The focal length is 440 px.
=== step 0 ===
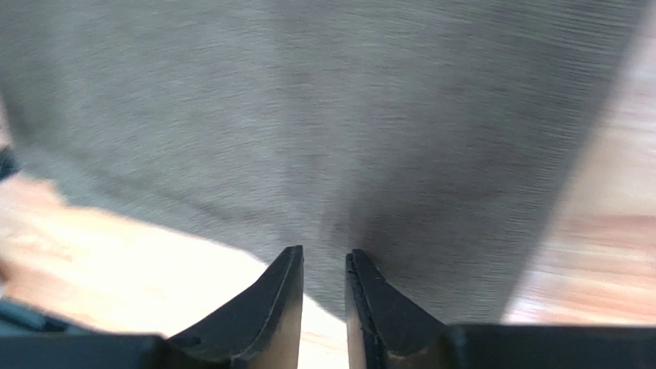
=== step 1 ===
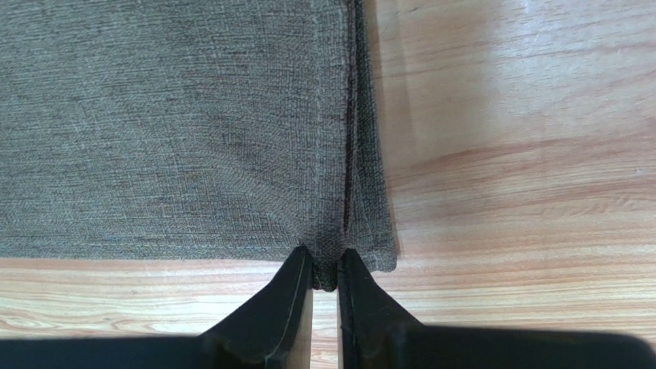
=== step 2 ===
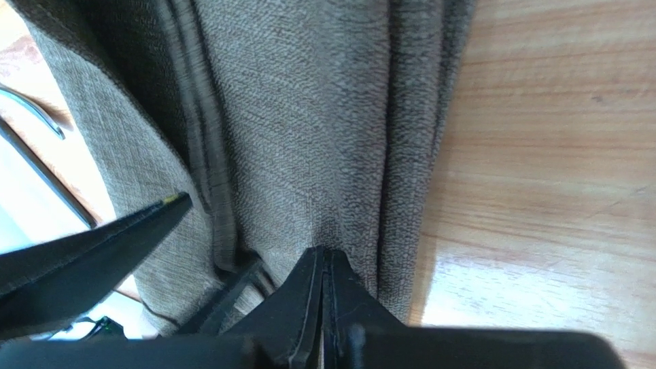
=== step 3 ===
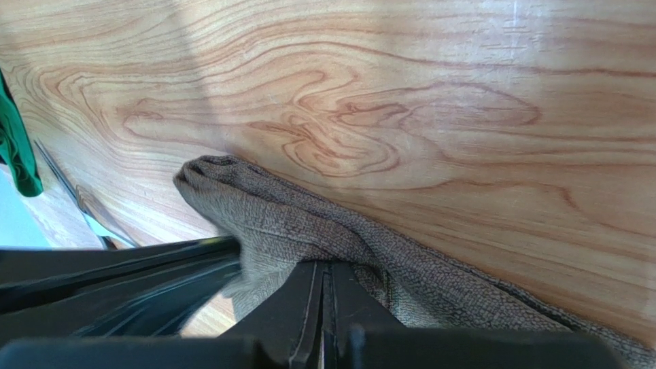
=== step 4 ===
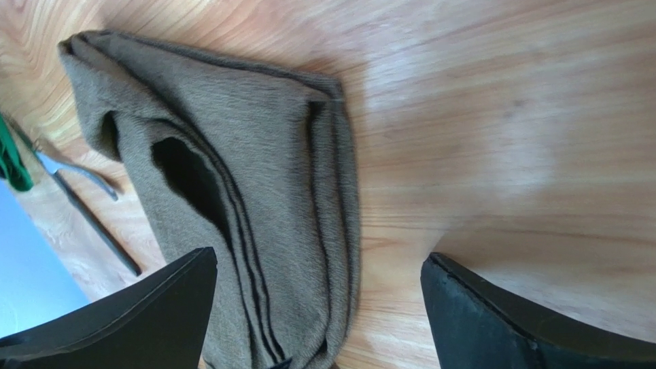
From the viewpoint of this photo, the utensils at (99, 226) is 424 mm away.
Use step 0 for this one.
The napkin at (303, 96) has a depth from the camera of 153 mm.
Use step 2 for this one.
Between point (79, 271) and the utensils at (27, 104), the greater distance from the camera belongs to the utensils at (27, 104).
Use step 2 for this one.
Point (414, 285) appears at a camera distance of 136 mm.
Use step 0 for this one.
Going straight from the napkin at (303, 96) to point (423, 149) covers 45 mm.
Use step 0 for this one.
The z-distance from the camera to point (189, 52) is 161 mm.
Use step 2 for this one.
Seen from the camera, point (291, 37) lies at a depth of 106 mm.
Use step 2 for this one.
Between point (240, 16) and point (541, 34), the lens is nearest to point (541, 34).
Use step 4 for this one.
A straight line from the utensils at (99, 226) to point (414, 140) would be 390 mm long.
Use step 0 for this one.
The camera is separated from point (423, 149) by 147 mm.
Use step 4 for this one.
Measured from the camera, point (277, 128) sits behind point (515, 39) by 56 mm.
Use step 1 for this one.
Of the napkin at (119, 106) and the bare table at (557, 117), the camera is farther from the napkin.
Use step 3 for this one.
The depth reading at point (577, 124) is 82 mm.
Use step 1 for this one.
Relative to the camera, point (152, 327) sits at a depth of 234 mm.
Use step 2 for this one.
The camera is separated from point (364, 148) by 107 mm.
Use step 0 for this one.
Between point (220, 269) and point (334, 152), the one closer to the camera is point (334, 152).
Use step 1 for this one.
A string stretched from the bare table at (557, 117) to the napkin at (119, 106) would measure 134 mm.
